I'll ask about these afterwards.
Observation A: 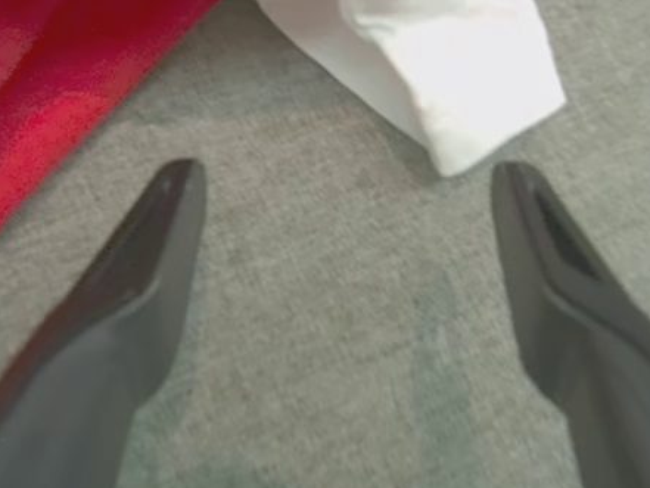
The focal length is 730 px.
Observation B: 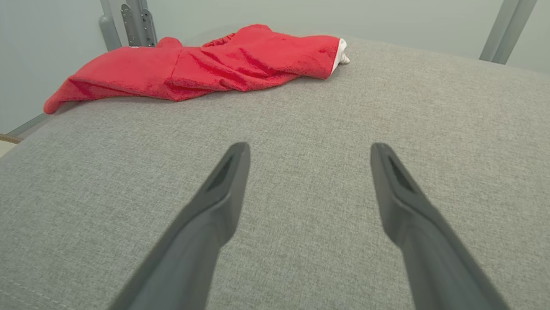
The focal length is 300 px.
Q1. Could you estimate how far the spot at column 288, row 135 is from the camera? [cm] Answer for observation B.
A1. 26.5 cm

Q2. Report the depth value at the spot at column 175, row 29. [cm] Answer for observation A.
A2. 12.6 cm

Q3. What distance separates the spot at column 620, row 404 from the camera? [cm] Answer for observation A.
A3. 7.2 cm

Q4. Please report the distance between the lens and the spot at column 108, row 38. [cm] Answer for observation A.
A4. 12.4 cm

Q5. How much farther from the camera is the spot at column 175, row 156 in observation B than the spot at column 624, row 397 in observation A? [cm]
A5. 17.7 cm

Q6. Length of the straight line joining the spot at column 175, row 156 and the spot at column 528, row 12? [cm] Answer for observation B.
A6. 77.7 cm

